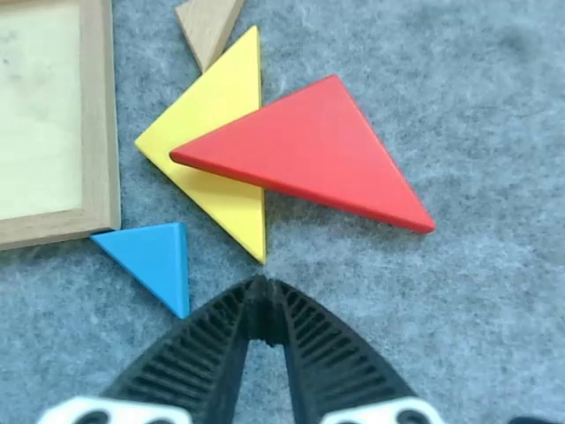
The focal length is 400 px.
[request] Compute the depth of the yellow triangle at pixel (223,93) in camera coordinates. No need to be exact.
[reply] approximately 15 cm
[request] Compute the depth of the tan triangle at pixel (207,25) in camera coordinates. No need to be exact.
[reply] approximately 16 cm
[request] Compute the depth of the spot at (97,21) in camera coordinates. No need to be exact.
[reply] approximately 16 cm
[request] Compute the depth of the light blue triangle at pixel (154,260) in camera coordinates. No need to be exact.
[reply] approximately 14 cm
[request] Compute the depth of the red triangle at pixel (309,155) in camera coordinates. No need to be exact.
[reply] approximately 13 cm
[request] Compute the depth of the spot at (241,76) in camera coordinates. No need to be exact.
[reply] approximately 15 cm
